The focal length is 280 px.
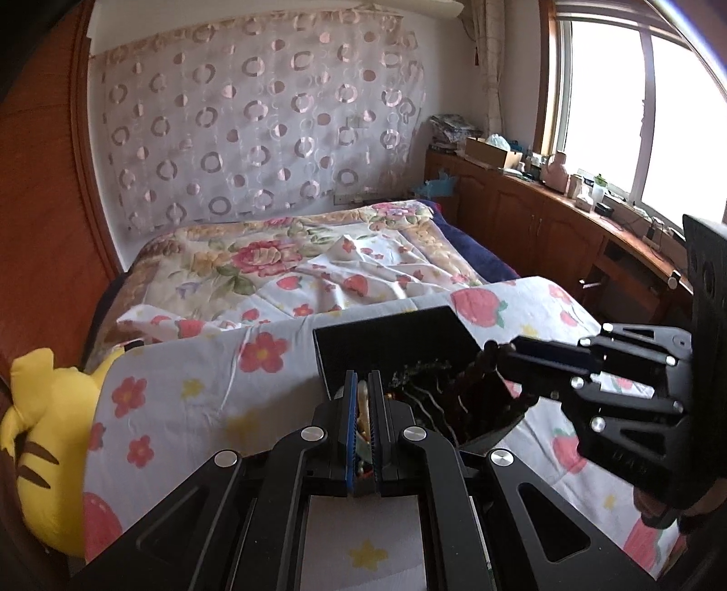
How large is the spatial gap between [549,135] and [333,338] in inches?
81.90

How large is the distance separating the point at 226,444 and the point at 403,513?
15.1cm

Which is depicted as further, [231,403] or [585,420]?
[231,403]

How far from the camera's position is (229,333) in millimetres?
292

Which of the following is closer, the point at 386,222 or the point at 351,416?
the point at 351,416

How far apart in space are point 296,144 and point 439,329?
5.999 ft

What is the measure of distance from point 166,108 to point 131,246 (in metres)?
1.013

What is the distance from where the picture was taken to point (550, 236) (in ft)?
3.814

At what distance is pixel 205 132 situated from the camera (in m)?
1.301

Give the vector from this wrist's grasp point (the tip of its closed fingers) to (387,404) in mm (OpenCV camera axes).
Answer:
(9, -1, -34)

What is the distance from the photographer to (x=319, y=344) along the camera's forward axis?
8.86 inches

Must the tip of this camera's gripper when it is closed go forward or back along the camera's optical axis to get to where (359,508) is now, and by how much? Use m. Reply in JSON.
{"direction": "forward", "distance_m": 0.033}

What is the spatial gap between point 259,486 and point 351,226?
3.837ft

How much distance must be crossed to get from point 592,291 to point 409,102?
1724 mm

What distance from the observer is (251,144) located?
1.483 metres

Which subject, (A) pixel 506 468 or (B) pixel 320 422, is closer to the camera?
(A) pixel 506 468

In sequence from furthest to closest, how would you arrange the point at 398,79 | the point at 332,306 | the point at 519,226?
the point at 398,79
the point at 519,226
the point at 332,306

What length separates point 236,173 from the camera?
1568 millimetres

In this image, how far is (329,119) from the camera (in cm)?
155.5

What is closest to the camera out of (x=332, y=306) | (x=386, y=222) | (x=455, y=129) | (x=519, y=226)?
(x=332, y=306)

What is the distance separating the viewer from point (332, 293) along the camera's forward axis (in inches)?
30.26

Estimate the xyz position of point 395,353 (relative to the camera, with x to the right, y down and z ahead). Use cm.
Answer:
(3.0, 4.0, 25.0)

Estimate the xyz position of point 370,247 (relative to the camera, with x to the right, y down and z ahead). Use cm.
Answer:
(2.8, -22.8, 102.1)

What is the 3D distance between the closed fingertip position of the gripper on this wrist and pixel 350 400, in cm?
3.3

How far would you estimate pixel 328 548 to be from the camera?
13.8 centimetres

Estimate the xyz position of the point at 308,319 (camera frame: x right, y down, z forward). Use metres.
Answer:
(-0.062, 0.012, 0.315)

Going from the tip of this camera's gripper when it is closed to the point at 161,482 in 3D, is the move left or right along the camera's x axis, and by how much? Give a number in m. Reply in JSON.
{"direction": "left", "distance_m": 0.169}
